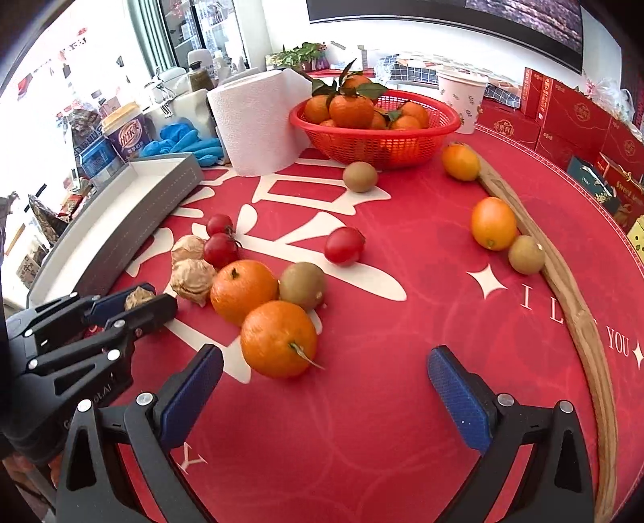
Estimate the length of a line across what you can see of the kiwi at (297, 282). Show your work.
Real size ≈ 2.4 cm
Edges: (281, 275), (324, 294)
Size in pixels = √((324 − 281)² + (294 − 275)²) = 47 px
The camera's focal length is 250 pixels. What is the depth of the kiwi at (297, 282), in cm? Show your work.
Distance from the camera = focal length × real size / size in pixels = 250 × 2.4 / 47 = 12.8 cm
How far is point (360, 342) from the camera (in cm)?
12.2
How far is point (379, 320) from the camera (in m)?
0.128
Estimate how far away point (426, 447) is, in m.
0.086
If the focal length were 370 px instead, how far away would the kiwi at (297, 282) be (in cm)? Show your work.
Distance from the camera = focal length × real size / size in pixels = 370 × 2.4 / 47 = 18.9 cm
